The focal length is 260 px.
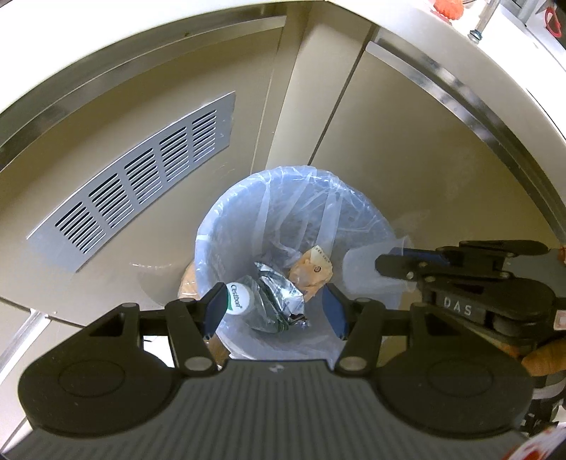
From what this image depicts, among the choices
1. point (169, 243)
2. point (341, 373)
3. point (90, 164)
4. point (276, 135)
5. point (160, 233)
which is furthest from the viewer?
point (276, 135)

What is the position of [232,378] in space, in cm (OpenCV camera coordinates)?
(-1.0, 3.6, 5.3)

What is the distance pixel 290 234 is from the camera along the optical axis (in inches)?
16.55

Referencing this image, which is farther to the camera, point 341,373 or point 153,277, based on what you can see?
point 153,277

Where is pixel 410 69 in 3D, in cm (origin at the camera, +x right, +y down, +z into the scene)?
(13.3, -15.2, 20.4)

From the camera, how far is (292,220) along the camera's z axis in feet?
1.301

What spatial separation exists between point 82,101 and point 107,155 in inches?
2.22

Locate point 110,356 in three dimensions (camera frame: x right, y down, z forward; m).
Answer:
(-0.046, 0.037, 0.056)

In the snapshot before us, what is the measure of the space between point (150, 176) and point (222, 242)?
120 mm

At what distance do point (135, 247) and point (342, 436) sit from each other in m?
0.298

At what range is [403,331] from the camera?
82 millimetres

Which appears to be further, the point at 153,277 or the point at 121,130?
the point at 153,277

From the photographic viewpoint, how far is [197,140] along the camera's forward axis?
249 mm

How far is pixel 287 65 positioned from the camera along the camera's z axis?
0.912 feet

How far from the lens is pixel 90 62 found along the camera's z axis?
9.5 cm

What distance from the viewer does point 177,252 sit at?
384mm

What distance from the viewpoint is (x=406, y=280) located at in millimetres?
182

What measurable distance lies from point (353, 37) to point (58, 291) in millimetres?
398

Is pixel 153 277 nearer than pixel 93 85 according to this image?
No

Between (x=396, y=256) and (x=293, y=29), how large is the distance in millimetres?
249

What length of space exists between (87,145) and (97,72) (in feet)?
0.176

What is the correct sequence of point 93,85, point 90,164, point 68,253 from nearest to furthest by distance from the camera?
1. point 93,85
2. point 90,164
3. point 68,253

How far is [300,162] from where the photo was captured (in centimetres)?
40.4
